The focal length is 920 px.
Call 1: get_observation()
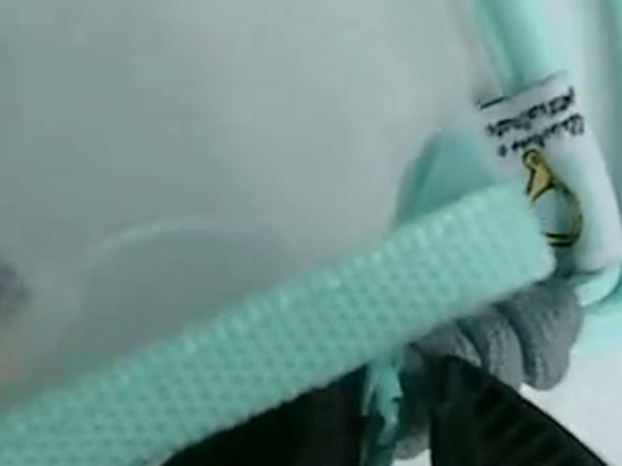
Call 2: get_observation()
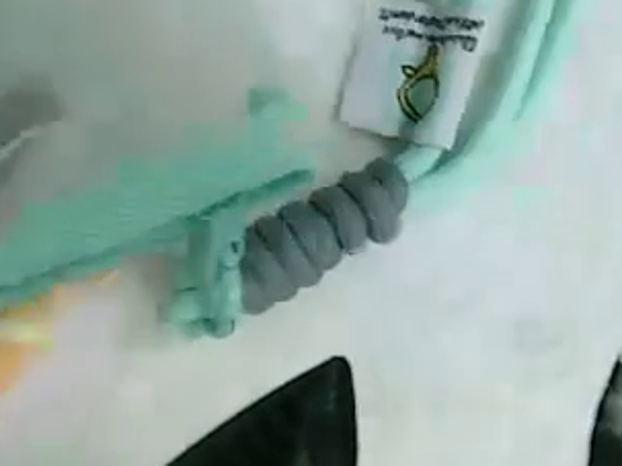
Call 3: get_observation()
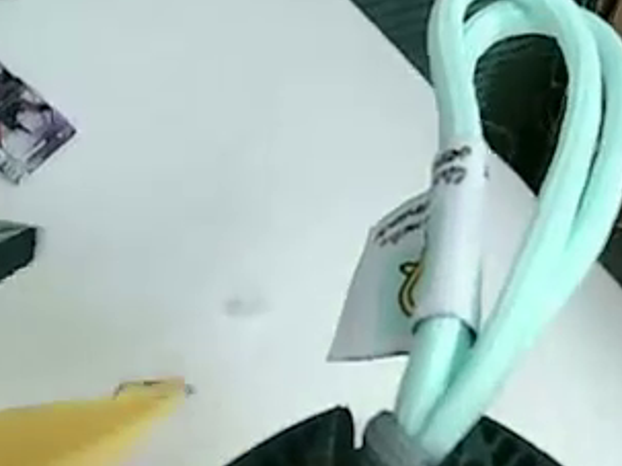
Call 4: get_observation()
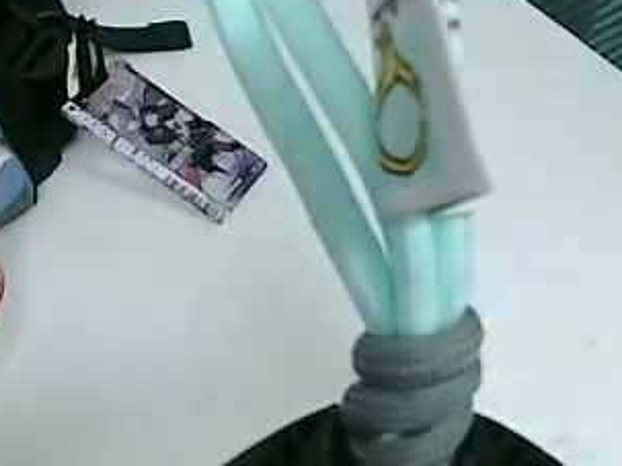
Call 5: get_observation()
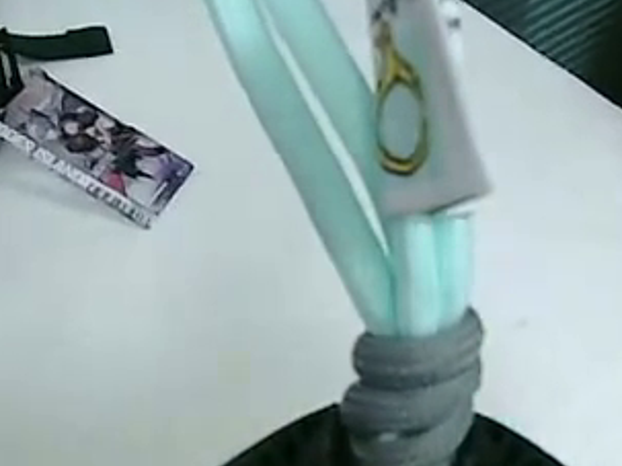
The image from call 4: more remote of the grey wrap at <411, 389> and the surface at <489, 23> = The surface at <489, 23>
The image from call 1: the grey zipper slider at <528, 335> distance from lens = 0.139 meters
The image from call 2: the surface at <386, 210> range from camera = 0.200 meters
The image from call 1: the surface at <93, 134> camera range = 0.144 meters
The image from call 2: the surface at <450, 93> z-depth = 0.210 meters
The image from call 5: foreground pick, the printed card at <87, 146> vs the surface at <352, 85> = The surface at <352, 85>
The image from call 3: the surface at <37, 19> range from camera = 0.605 meters
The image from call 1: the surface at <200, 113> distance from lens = 0.146 meters
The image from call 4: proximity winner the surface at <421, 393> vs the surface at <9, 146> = The surface at <421, 393>
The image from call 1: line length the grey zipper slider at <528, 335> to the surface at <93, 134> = 0.072 meters
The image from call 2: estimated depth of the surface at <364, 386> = 0.212 meters
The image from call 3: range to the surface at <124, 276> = 0.502 meters
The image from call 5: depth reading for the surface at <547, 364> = 0.461 meters
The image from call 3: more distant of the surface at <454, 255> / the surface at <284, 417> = The surface at <284, 417>
